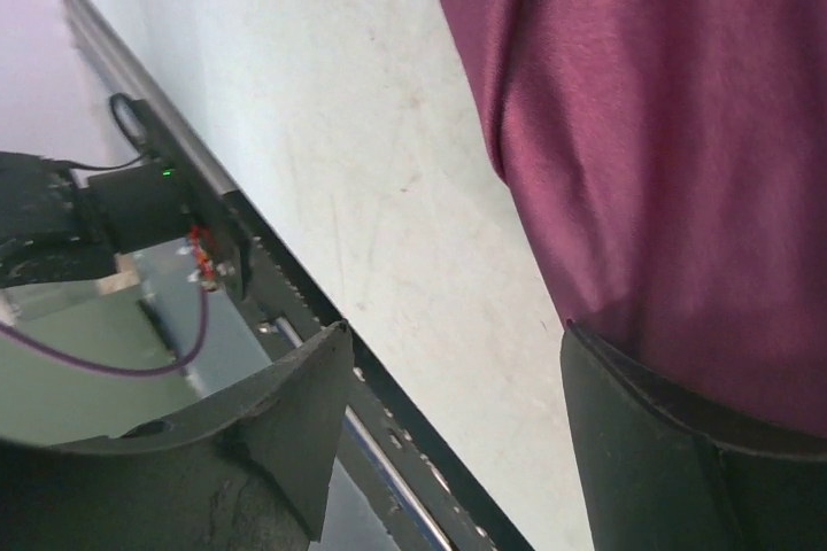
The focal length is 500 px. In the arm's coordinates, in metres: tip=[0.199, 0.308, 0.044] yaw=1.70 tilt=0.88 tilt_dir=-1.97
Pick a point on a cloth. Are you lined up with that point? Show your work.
Cloth: at (702, 123)
Where the gripper would land if lowered straight down: (527, 292)
Error right in the image ~ 0.046 m
Error up in the image ~ 0.064 m
Image right, in the arm's axes = (cos(yaw), sin(yaw)) = (cos(1.70), sin(1.70)) = (-0.129, 0.992)
Image up, in the arm's axes = (-sin(yaw), cos(yaw)) = (-0.992, -0.129)
Move = error right * image right + error up * image up = 0.046 * (-0.129, 0.992) + 0.064 * (-0.992, -0.129) = (-0.069, 0.037) m
Target = tip + move = (0.199, 0.308) + (-0.069, 0.037) = (0.130, 0.345) m
Length of the move = sqrt((-0.069)**2 + 0.037**2) = 0.078 m
Lined up (within 0.02 m)? 0.078 >= 0.02, so no
